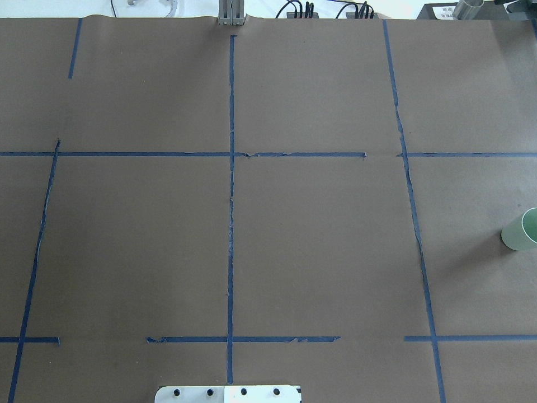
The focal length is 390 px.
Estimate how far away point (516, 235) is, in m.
0.772
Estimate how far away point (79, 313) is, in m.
0.767
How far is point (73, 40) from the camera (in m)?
1.008
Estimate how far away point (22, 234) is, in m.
0.825
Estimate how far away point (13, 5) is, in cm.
118.8
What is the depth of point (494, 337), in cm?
76.2
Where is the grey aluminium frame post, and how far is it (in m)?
(230, 12), 0.994 m
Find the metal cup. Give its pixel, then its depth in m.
(465, 9), 1.076 m
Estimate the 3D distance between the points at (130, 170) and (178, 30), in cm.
41.2
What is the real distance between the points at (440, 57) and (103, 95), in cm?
84.9
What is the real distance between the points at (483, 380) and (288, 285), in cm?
39.9
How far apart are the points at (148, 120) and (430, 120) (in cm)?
67.2
